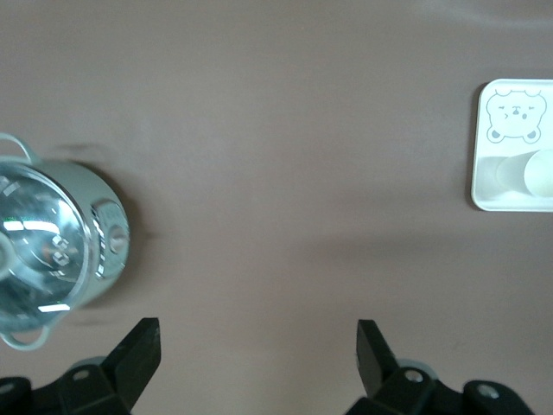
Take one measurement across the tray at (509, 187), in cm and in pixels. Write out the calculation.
True size: about 22.5 cm
Edges: (511, 79), (511, 211)
Size in pixels = 211 - 79 = 132 px
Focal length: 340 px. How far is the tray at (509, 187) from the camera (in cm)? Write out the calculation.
Depth = focal length * true size / size in pixels = 340 * 22.5 / 132 = 58.0 cm
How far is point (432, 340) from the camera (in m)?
0.616
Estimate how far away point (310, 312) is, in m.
0.609
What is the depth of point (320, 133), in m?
0.574
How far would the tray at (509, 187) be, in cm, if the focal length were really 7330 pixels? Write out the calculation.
Depth = focal length * true size / size in pixels = 7330 * 22.5 / 132 = 1249.4 cm
